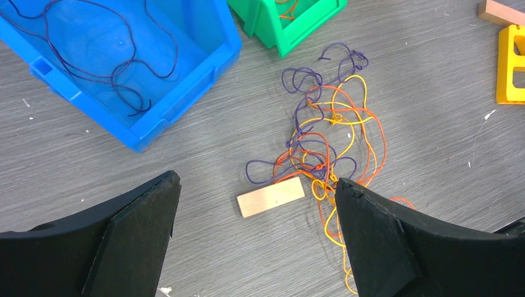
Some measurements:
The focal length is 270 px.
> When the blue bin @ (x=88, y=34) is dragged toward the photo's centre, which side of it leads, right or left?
right
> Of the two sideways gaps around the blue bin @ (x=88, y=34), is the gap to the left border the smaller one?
yes
